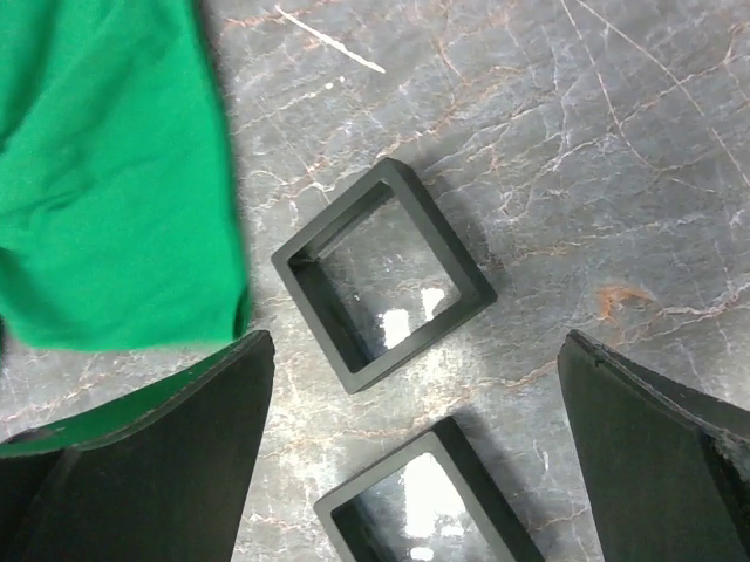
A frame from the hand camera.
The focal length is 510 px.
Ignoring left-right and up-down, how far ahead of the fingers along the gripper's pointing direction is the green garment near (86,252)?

11.9 centimetres

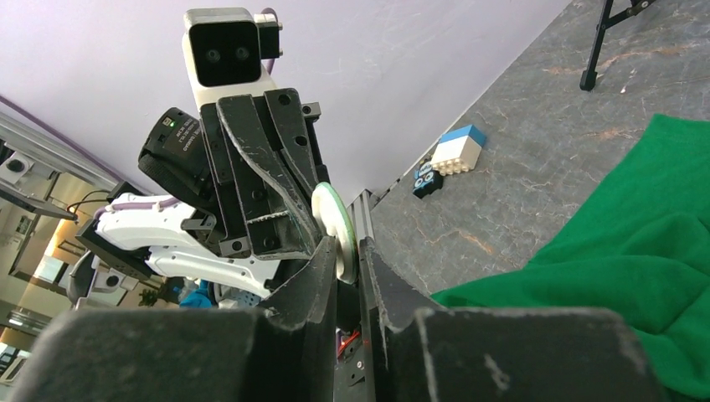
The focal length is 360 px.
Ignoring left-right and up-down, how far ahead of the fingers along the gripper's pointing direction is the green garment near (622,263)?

2.7 centimetres

